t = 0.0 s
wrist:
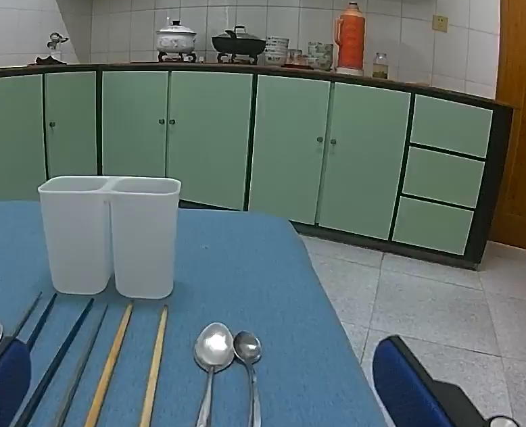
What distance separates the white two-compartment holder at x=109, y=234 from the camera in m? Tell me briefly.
About 0.42 metres from the camera.

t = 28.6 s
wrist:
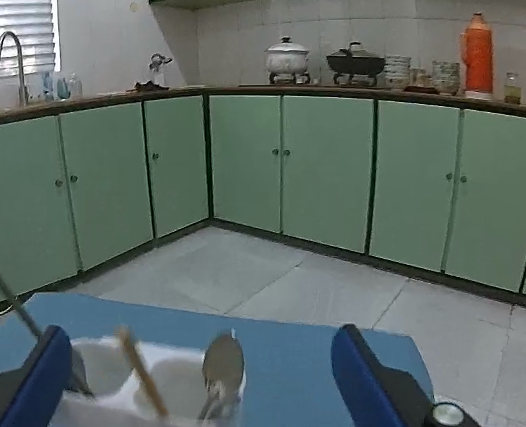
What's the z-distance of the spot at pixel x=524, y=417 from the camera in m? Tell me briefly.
About 0.91 metres from the camera.

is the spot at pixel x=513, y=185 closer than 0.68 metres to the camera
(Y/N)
N

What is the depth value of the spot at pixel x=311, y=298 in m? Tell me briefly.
That's 1.59 metres.

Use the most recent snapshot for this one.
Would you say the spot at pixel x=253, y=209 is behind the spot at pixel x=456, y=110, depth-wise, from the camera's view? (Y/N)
Y

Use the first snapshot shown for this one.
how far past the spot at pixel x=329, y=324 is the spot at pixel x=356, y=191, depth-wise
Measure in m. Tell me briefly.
Just about 1.43 metres.

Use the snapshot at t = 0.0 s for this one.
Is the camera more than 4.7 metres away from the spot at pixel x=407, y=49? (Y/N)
N

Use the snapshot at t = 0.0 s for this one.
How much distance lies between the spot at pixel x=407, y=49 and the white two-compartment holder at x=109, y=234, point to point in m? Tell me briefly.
I'd say 2.11 metres.

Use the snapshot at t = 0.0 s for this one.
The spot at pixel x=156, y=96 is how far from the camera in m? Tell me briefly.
It's about 2.05 metres away.

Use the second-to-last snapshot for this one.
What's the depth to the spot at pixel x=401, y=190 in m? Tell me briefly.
Depth: 1.79 metres.

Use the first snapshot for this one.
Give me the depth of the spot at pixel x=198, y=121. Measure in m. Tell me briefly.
The spot at pixel x=198, y=121 sits about 2.02 metres away.

